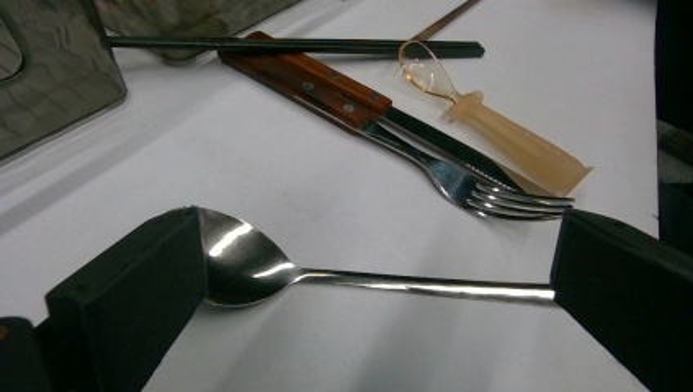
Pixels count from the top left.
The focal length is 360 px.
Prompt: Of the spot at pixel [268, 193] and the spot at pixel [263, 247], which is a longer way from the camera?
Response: Looks like the spot at pixel [268, 193].

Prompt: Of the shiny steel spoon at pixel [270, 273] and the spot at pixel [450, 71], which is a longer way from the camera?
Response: Looks like the spot at pixel [450, 71].

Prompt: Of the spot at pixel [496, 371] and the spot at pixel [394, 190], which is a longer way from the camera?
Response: Looks like the spot at pixel [394, 190].

